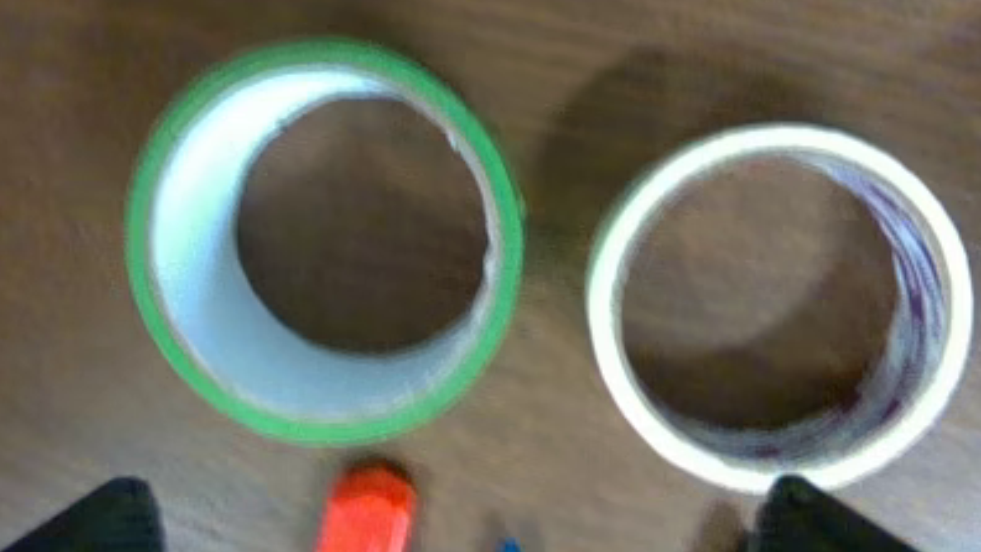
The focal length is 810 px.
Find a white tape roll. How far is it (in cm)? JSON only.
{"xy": [838, 444], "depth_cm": 20.4}
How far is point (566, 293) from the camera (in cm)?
22.6
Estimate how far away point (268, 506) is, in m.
0.240
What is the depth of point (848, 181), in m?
0.212
